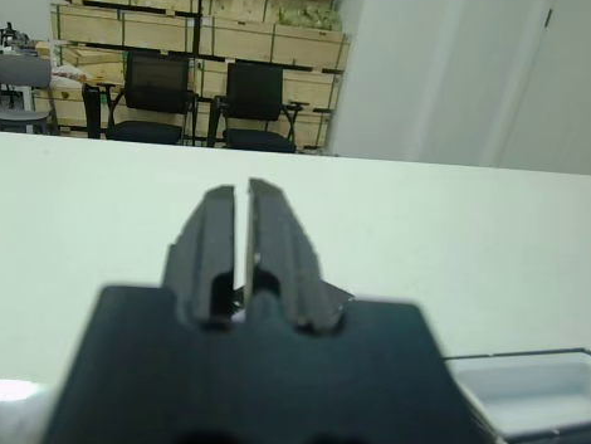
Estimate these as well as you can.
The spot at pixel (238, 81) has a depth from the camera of 100.8 in.
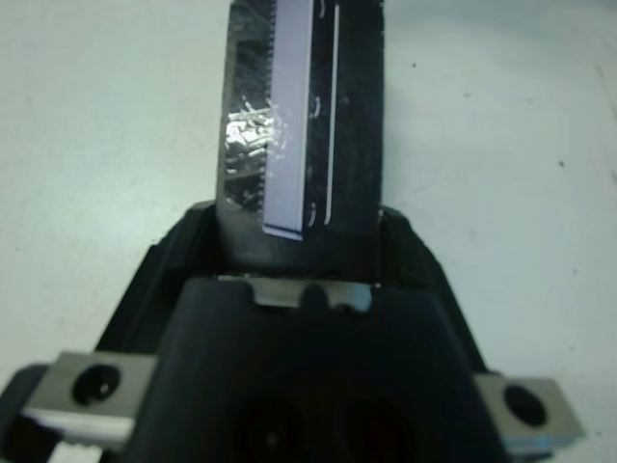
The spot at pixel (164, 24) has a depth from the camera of 6.1 in.
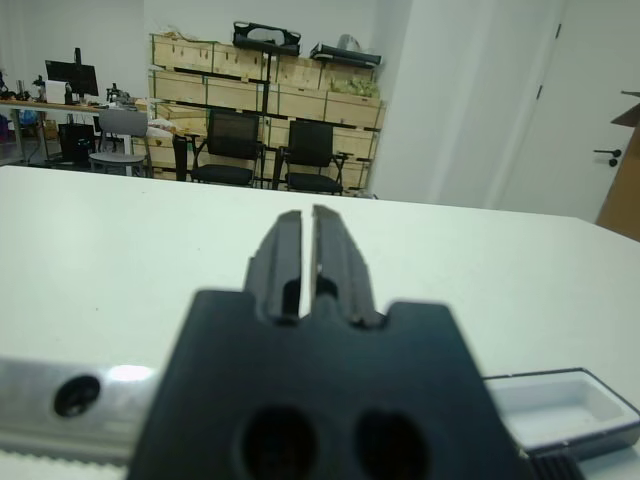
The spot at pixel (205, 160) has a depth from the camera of 104.3 in.
